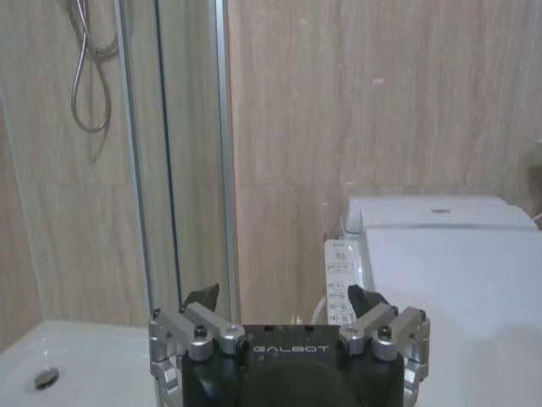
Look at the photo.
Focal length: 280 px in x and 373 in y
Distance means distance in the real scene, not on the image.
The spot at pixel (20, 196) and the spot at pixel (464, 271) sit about 152 cm from each other.
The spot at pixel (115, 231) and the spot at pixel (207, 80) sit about 59 cm from each other.
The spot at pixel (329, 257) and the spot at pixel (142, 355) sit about 80 cm from each other.
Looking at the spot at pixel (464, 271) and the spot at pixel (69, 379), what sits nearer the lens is the spot at pixel (464, 271).
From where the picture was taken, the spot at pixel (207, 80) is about 90 cm away.
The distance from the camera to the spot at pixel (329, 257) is 70 cm.
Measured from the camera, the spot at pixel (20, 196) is 110 cm away.
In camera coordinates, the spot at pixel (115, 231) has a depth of 108 cm.
